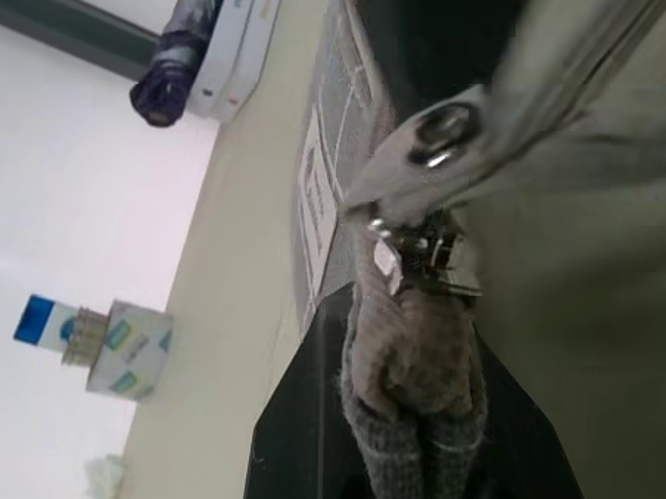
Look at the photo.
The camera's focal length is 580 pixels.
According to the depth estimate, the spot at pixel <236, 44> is 0.567 m from the camera.
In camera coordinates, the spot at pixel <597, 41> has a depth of 0.073 m.
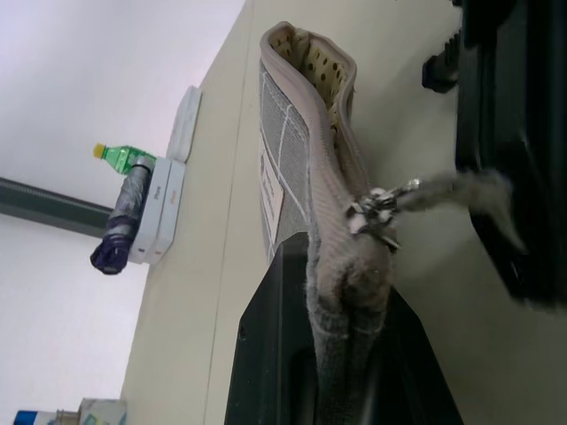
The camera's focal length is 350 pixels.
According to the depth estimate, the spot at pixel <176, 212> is 0.593 m from the camera.
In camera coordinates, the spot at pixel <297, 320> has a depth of 0.061 m.
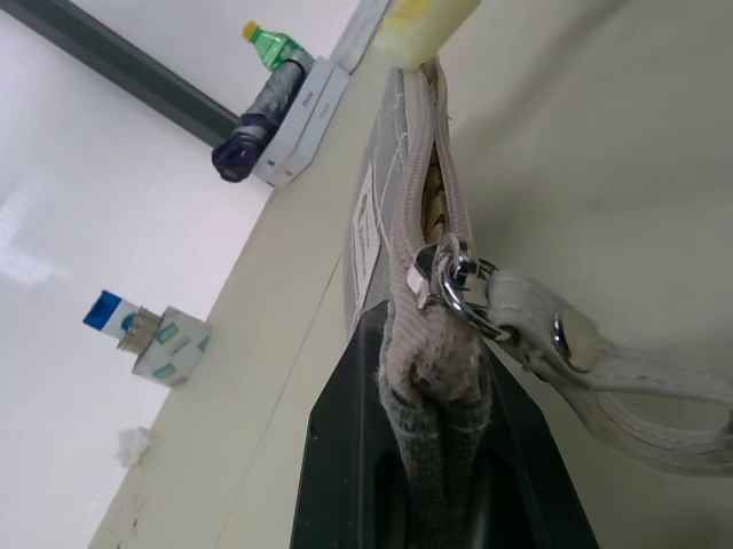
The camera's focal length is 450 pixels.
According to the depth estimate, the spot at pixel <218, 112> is 0.937 m from the camera.
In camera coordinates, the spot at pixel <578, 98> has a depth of 0.184 m.
